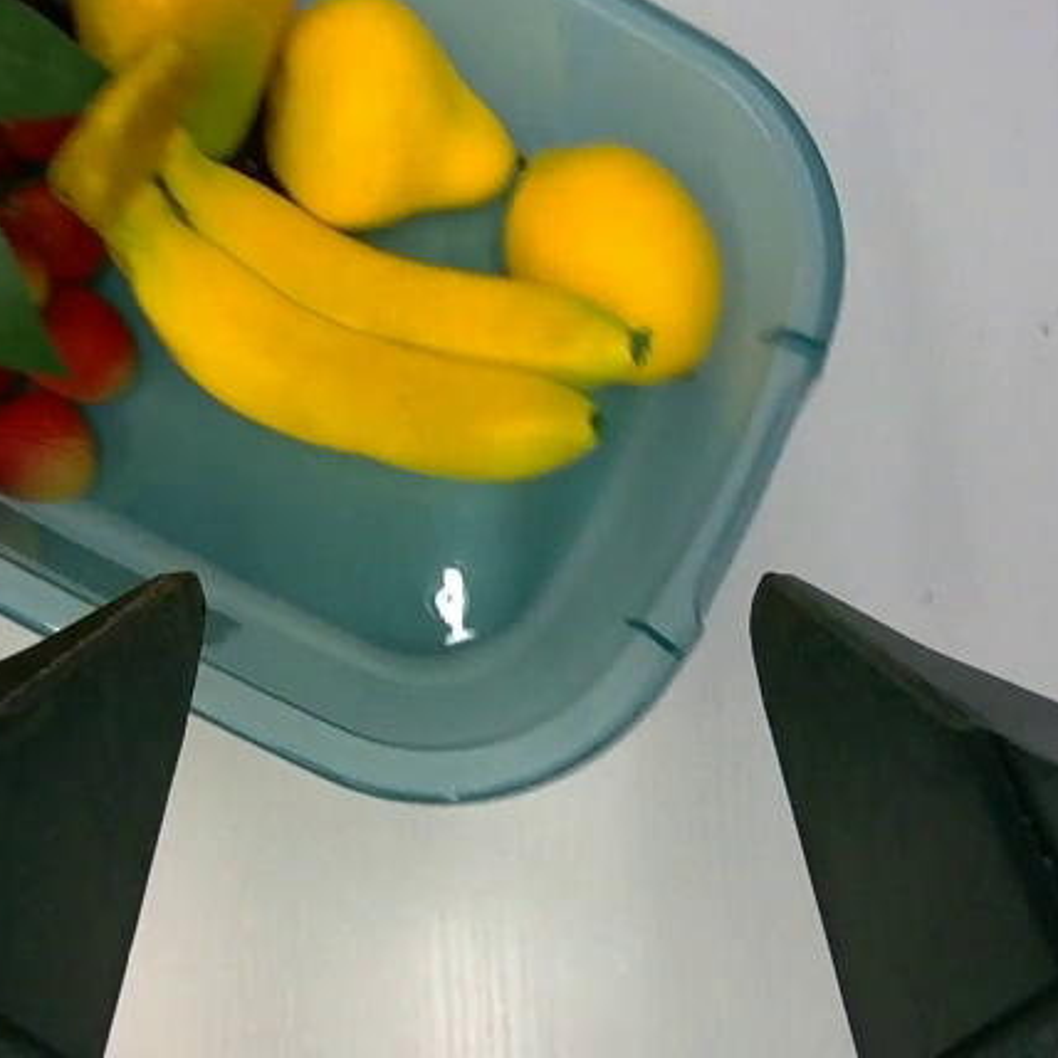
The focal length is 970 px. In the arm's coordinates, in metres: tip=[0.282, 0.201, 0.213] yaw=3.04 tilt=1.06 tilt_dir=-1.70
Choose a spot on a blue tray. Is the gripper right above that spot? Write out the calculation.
Blue tray: at (772, 367)
Going straight down, the gripper lands at: (454, 633)
Error right in the picture ≈ 0.096 m
Error up in the picture ≈ 0.078 m
Picture right, in the arm's axes = (cos(yaw), sin(yaw)) = (cos(3.04), sin(3.04)) = (-0.995, 0.101)
Picture up, in the arm's axes = (-sin(yaw), cos(yaw)) = (-0.101, -0.995)
Move = error right · picture right + error up · picture up = 0.096 · (-0.995, 0.101) + 0.078 · (-0.101, -0.995) = (-0.103, -0.068) m
New position = tip + move = (0.282, 0.201) + (-0.103, -0.068) = (0.179, 0.133) m
Length of the move = √((-0.103)² + (-0.068)²) = 0.123 m
Lined up (within 0.02 m)? 0.123 ≥ 0.02, so no
